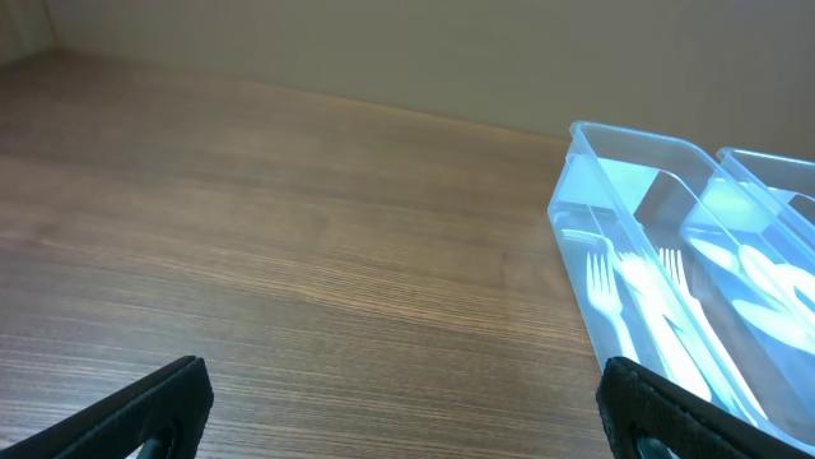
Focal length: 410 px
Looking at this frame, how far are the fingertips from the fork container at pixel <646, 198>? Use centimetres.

44.0 cm

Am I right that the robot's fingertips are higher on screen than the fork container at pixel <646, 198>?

no

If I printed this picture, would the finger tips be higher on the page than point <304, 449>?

yes

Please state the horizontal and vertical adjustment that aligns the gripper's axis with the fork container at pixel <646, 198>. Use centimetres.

25.8 cm right, 9.2 cm down

